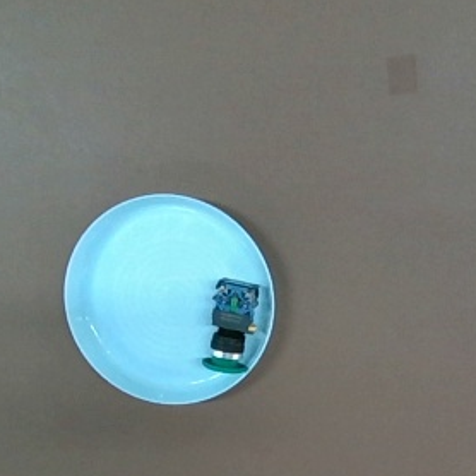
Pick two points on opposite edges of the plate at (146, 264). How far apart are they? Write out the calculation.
Physical size ≈ 18.2 cm
Opposite edges: (97, 371), (240, 228)
Size in pixels = √((240 - 97)² + (371 - 228)²) = 202 px
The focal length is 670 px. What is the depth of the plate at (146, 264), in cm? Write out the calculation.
Distance = focal length · physical size / size in pixels = 670 · 18.2 / 202 = 60.4 cm
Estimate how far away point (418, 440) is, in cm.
60.4
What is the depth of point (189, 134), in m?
0.563
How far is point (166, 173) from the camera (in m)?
0.570
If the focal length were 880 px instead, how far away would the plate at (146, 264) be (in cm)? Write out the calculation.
Distance = focal length · physical size / size in pixels = 880 · 18.2 / 202 = 79.3 cm
